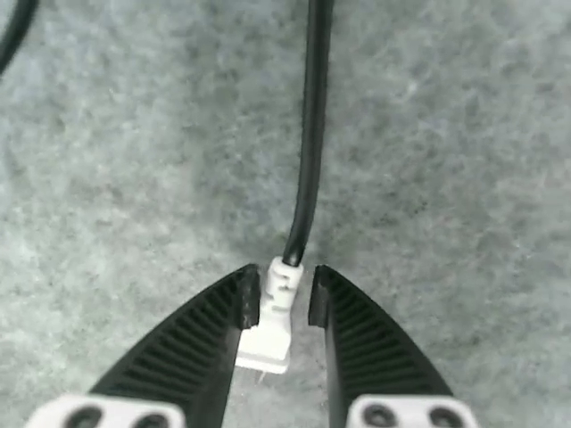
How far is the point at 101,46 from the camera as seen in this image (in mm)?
106

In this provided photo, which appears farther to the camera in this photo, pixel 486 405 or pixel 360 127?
pixel 486 405

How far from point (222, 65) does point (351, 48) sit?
0.034 m

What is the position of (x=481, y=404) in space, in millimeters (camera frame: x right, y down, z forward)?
(69, 70, 149)

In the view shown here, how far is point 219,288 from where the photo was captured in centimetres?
11.2

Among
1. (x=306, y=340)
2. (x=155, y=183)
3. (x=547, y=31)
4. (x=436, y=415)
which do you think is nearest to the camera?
(x=436, y=415)

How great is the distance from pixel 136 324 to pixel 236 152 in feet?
0.241

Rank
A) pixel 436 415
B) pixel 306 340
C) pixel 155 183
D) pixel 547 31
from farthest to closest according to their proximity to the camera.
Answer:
pixel 306 340 → pixel 155 183 → pixel 547 31 → pixel 436 415

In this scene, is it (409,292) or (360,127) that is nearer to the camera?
(360,127)

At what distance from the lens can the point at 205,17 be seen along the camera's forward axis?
102mm

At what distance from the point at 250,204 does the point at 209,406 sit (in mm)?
57

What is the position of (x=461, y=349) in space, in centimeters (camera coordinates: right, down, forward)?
(5.8, 4.7, 13.9)

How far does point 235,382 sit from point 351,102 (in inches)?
4.26

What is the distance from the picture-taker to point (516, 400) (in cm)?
14.8

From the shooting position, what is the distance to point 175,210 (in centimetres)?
12.3

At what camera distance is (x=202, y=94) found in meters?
0.109

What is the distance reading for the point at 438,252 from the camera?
0.125m

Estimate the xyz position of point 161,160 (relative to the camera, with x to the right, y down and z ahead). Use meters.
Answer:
(-0.039, -0.016, 0.117)

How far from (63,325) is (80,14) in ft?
0.339

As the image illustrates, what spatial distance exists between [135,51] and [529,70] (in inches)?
4.00

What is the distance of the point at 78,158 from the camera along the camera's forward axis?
11.8 centimetres

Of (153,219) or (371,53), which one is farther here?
(153,219)

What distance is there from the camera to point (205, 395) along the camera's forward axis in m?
0.082
